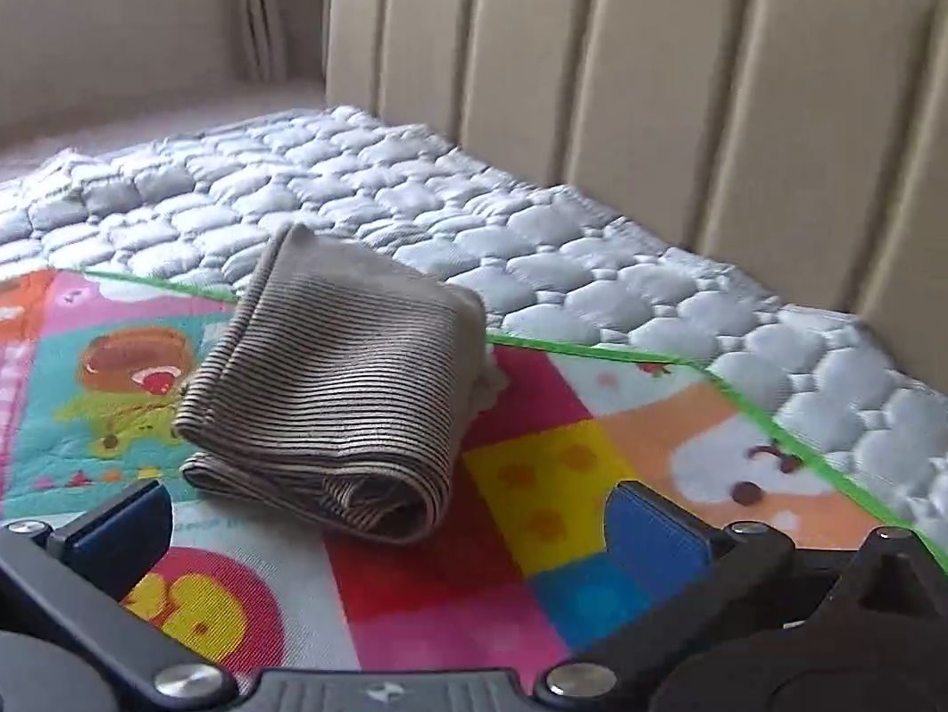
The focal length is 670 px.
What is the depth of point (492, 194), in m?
0.73
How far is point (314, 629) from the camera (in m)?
0.29
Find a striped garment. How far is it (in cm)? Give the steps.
Pixel: (340, 390)
Edge pixels: (220, 342), (458, 443)
Size in pixels = √((458 - 220)² + (443 - 342)²) = 259 px
Real size ≈ 14.4 cm
Distance from the camera = focal length · real size / size in pixels = 670 · 14.4 / 259 = 37.3 cm
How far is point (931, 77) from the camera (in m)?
0.38
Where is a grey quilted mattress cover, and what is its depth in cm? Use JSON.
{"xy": [187, 208], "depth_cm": 71.1}
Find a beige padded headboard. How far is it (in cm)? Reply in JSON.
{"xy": [860, 136], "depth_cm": 44.8}
